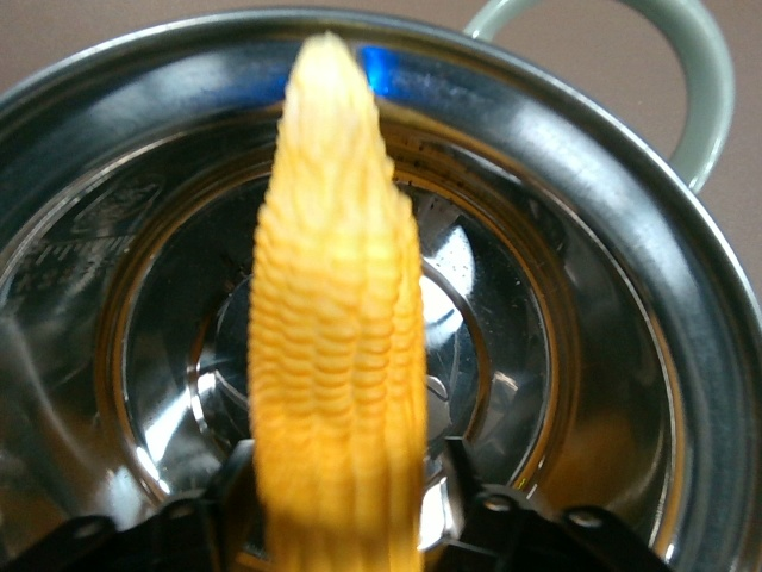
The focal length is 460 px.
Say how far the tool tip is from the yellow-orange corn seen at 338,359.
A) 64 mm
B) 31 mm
A
